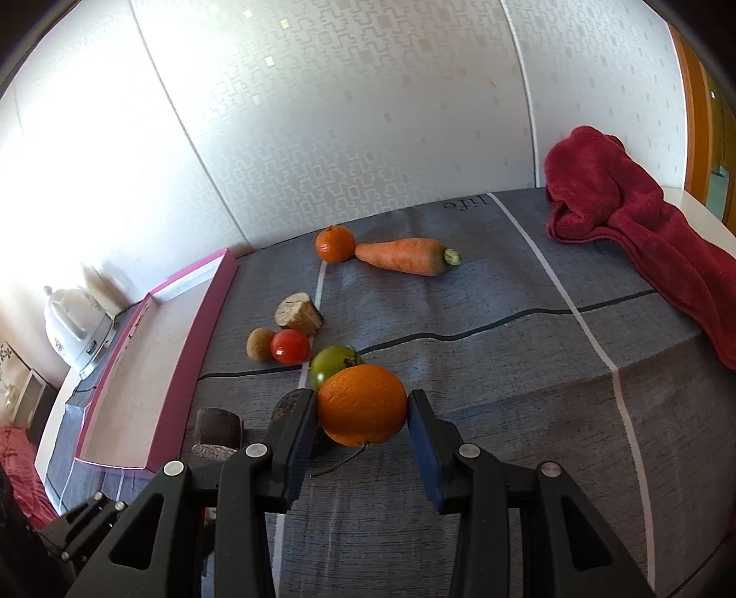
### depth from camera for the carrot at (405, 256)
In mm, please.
Approx. 215 mm.

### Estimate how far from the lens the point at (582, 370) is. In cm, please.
Approx. 12.2 cm.

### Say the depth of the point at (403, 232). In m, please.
Approx. 0.275 m.

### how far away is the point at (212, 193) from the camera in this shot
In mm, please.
Approx. 306 mm.

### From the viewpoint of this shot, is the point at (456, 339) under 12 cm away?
No.

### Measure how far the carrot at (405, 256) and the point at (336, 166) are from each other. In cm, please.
Approx. 15.6 cm.

